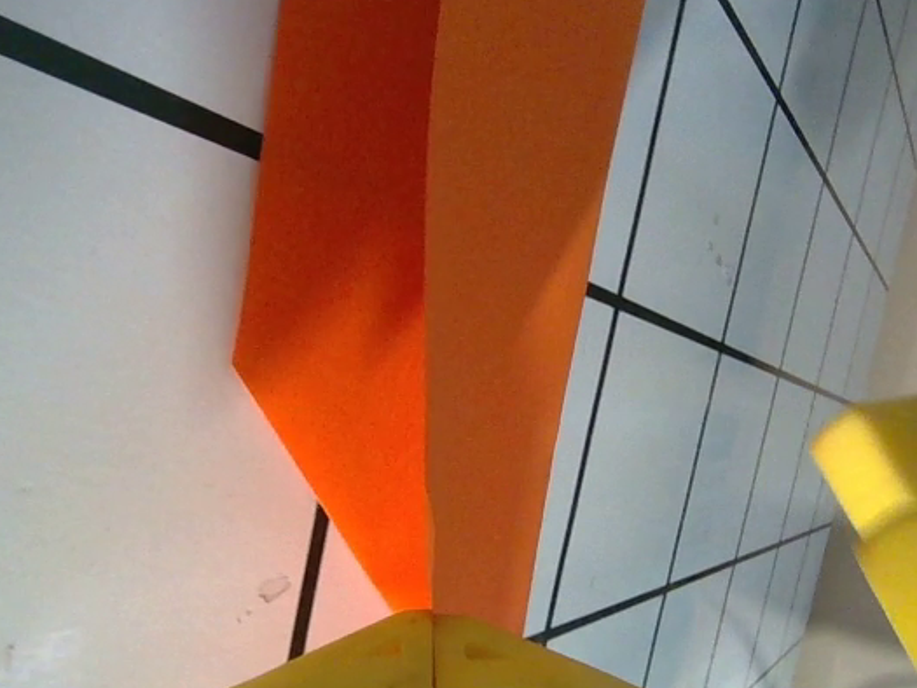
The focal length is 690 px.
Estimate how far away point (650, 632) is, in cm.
27.8
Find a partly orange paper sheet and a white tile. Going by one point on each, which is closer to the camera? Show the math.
Partly orange paper sheet: at (442, 117), depth ≈ 11.8 cm
White tile: at (659, 374), depth ≈ 23.1 cm
Compare the depths: 11.8 < 23.1
Closer: partly orange paper sheet
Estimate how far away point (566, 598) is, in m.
0.211
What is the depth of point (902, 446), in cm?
16.5
